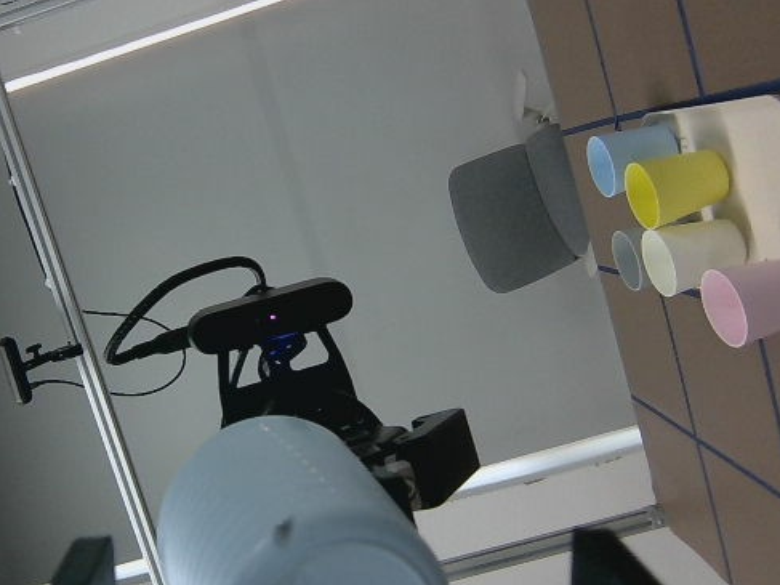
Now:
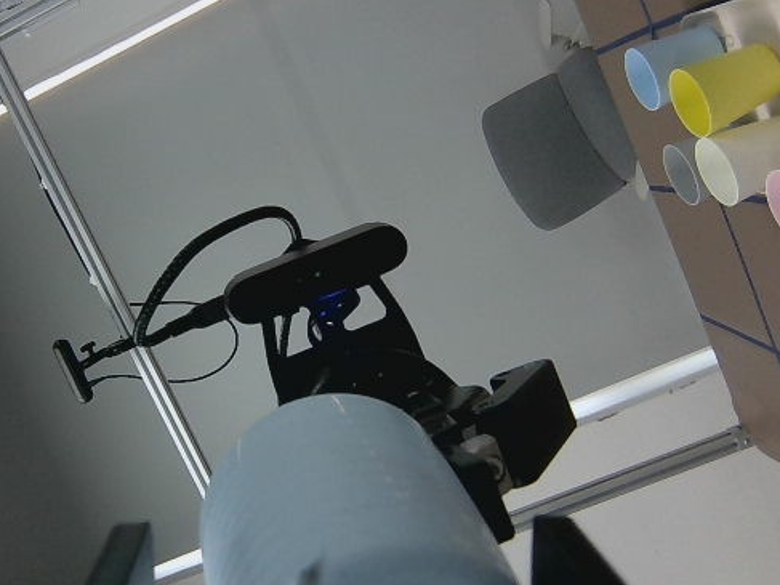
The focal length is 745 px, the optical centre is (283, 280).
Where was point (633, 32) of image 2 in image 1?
[598, 120]
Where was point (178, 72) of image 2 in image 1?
[161, 89]
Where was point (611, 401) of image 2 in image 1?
[537, 467]
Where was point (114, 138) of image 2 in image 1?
[88, 144]
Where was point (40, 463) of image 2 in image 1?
out of view
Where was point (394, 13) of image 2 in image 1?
[379, 64]
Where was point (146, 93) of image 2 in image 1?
[126, 104]
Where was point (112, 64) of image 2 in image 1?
[97, 71]
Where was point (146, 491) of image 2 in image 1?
[69, 501]
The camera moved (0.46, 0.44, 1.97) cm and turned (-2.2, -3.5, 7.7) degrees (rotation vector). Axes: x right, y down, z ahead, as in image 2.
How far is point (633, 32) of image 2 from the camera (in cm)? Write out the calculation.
Match in image 1: (598, 120)
Lens distortion: small
Corrected for the turn = (598, 120) rotated by (2.2, 3.5, -7.7) degrees = (629, 39)
Disparity in y = 39 - 32 = 7 px, too small to triangulate
Depth by eye ~ 103.1 cm
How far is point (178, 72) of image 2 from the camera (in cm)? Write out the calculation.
Match in image 1: (161, 89)
Lens distortion: small
Corrected for the turn = (161, 89) rotated by (2.2, 3.5, -7.7) degrees = (180, 75)
Disparity in y = 75 - 72 = 3 px, too small to triangulate
Depth by eye ~ 249.6 cm
